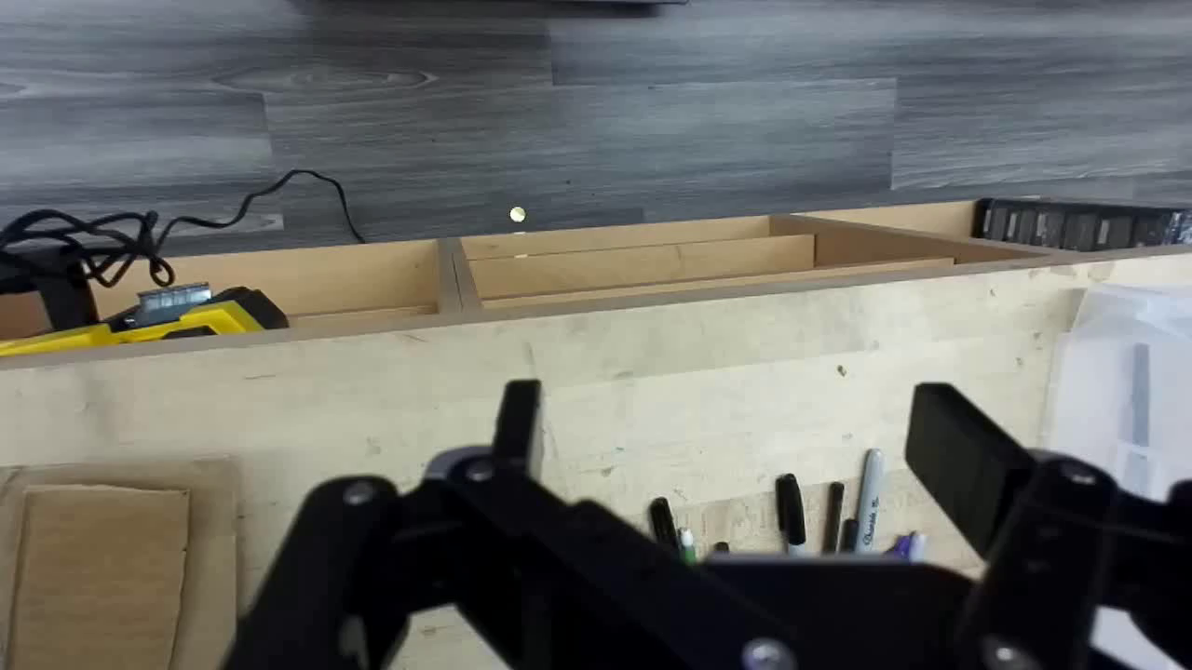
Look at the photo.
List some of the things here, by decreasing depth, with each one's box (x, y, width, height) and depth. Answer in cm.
- yellow black power tool: [0, 284, 289, 72]; 55.6 cm
- clear plastic container: [1040, 285, 152, 385]; 51.1 cm
- marker pen: [856, 449, 28, 104]; 47.4 cm
- marker pen: [823, 481, 22, 73]; 47.2 cm
- marker pen: [776, 474, 30, 82]; 45.9 cm
- brown cardboard sheet: [0, 458, 238, 212]; 37.3 cm
- brown cardboard sheet: [8, 485, 181, 185]; 35.2 cm

